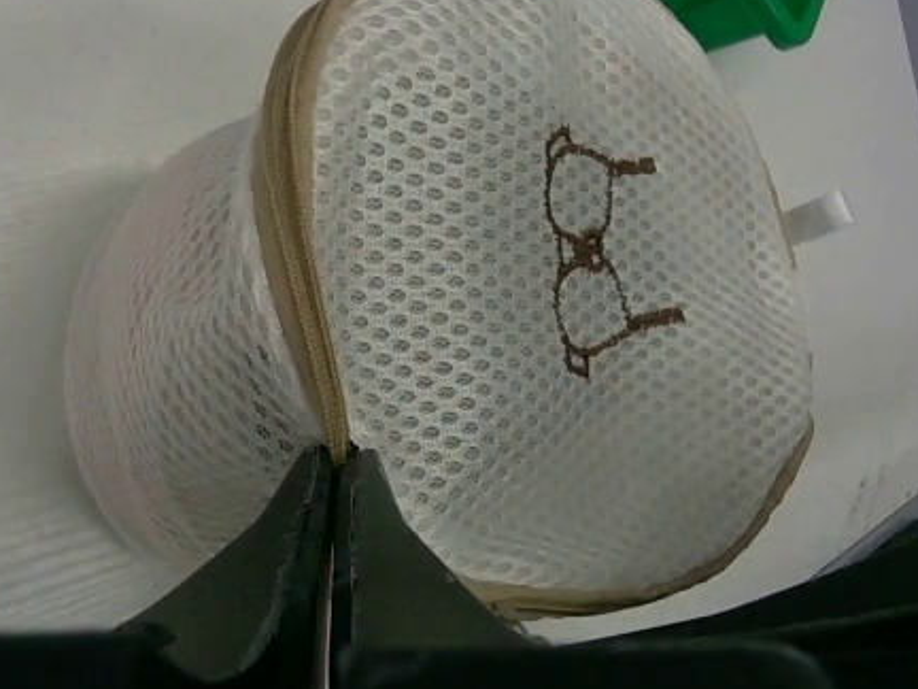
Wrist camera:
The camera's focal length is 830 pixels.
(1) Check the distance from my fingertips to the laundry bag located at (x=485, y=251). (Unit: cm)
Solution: ~5.0 centimeters
